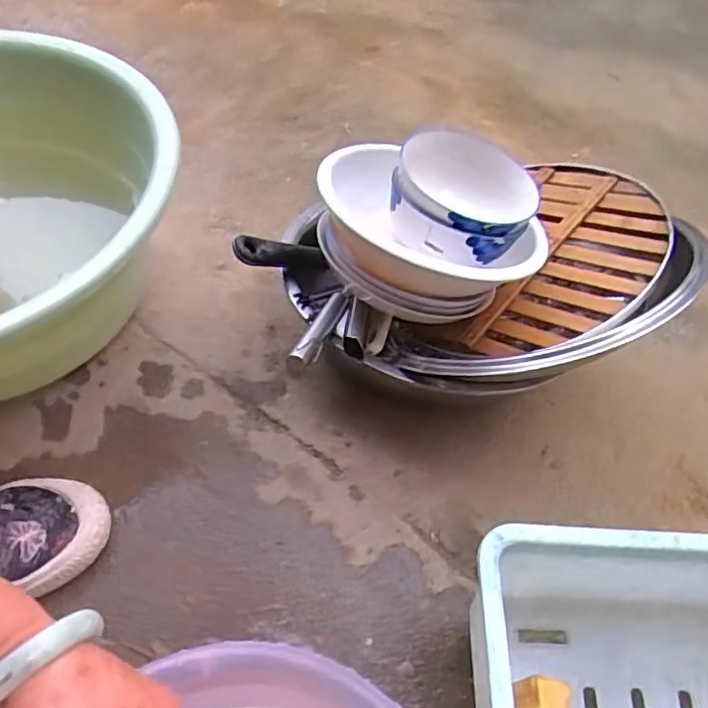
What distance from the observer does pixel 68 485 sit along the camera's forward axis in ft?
1.786

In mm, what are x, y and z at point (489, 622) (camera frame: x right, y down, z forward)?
(85, 168, 376)

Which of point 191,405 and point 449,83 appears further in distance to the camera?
point 449,83

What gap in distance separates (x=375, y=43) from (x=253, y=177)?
0.618 metres

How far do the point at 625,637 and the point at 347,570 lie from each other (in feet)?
0.764

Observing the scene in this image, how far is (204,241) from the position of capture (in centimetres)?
80.4

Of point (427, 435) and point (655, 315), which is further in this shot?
point (427, 435)

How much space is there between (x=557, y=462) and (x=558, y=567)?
219mm

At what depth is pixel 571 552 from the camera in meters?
0.412

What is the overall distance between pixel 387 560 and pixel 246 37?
42.53 inches

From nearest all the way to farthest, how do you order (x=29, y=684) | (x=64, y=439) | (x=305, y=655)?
(x=29, y=684) < (x=305, y=655) < (x=64, y=439)

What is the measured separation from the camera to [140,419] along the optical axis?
2.009 feet

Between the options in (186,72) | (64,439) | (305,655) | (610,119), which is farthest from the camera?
(610,119)

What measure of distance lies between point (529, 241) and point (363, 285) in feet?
0.564

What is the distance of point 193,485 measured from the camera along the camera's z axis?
57.8 centimetres

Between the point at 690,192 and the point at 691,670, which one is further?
the point at 690,192

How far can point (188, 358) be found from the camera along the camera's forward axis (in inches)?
26.11

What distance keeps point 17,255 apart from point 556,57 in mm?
1090

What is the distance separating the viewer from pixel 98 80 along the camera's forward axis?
647 mm

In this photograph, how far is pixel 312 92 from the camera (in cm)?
124.7

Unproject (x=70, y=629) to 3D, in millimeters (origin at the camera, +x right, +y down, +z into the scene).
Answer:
(-144, 140, 306)

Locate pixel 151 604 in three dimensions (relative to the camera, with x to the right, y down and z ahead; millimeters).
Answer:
(-170, 210, 503)

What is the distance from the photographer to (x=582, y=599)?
1.608ft
